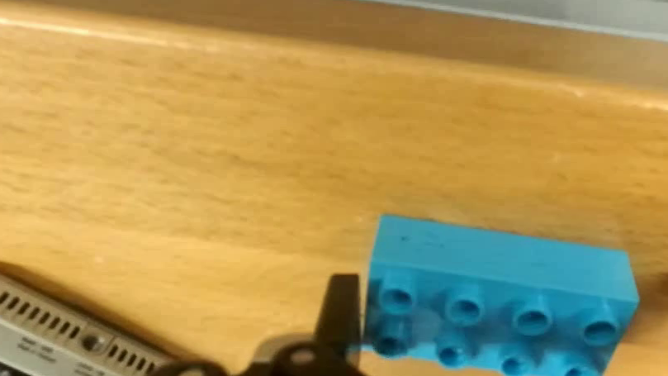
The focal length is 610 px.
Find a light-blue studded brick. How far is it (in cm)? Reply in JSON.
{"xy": [503, 260], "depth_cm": 14.9}
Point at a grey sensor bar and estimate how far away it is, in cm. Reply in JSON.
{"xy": [40, 348], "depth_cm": 17.9}
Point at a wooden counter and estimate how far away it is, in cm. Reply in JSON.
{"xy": [214, 136], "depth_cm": 14.6}
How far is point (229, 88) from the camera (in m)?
0.138
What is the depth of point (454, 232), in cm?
15.5
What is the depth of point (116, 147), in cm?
15.1
